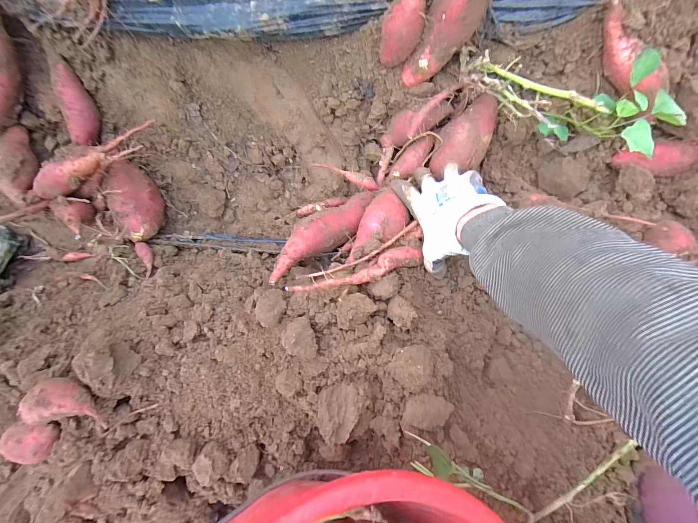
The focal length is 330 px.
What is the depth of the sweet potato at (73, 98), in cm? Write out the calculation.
Endpoints: (52, 51), (85, 146)
Physical span ≈ 17.1 cm
Span in pixels = sqrt((85 - 52)^2 + (146 - 51)^2) = 101 px
Distance from the camera = focal length * physical span / span in pixels = 330 * 17.1 / 101 = 55.9 cm
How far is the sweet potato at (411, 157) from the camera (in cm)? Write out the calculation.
Endpoints: (431, 136), (393, 178)
Physical span ≈ 8.8 cm
Span in pixels = sqrt((431 - 393)^2 + (178 - 136)^2) = 57 px
Distance from the camera = focal length * physical span / span in pixels = 330 * 8.8 / 57 = 50.9 cm
